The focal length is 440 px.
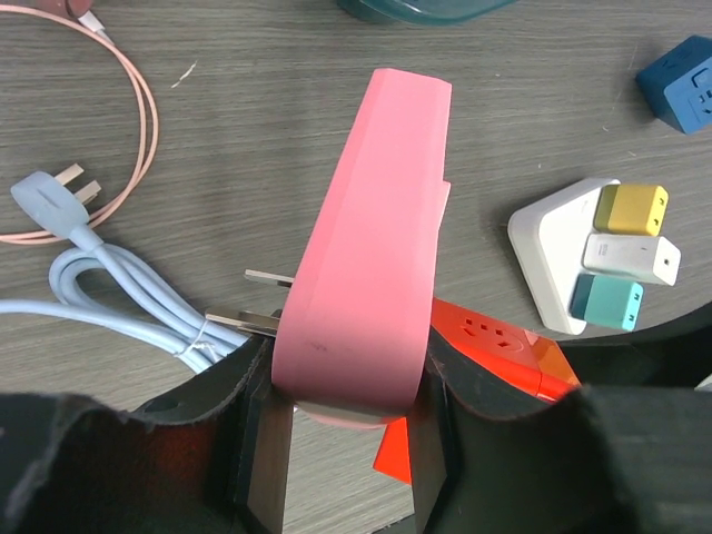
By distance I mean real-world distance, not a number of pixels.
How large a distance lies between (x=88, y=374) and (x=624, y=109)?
52.7 cm

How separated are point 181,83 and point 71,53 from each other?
6.0 cm

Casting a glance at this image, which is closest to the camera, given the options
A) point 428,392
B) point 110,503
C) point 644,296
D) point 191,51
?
point 110,503

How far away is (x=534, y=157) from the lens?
1.313 feet

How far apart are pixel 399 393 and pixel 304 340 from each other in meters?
0.023

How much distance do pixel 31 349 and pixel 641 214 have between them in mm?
450

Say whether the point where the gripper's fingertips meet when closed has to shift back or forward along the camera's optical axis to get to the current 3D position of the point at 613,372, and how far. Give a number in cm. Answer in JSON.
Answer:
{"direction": "forward", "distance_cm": 4.1}

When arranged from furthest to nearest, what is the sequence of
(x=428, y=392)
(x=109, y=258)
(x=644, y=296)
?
1. (x=644, y=296)
2. (x=109, y=258)
3. (x=428, y=392)

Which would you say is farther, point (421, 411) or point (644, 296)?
point (644, 296)

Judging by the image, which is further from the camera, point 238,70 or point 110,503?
point 238,70

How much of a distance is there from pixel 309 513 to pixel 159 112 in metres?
0.313

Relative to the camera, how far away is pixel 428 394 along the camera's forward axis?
87 mm

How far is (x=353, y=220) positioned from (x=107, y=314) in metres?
0.192

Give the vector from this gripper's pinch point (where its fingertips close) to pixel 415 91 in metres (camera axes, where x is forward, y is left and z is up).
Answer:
(0.009, -0.024, 0.083)

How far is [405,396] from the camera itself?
94 mm

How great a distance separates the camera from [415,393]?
0.094m

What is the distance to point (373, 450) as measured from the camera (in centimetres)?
36.2

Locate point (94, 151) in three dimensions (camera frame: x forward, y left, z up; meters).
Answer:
(0.260, 0.159, 0.071)

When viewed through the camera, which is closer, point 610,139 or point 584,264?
point 584,264

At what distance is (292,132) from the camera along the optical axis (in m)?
0.308

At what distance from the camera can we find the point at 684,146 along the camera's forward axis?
48.9cm

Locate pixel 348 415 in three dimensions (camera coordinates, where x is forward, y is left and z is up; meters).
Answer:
(0.104, 0.002, -0.035)

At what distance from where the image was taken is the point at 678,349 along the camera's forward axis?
18.3 cm

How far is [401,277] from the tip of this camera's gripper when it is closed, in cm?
4.8

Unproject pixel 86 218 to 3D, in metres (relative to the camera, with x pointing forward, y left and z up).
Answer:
(0.243, 0.152, 0.029)

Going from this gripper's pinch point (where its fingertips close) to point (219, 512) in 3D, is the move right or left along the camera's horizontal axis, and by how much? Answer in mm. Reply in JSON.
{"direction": "left", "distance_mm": 18}

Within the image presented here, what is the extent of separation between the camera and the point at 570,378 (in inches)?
5.82
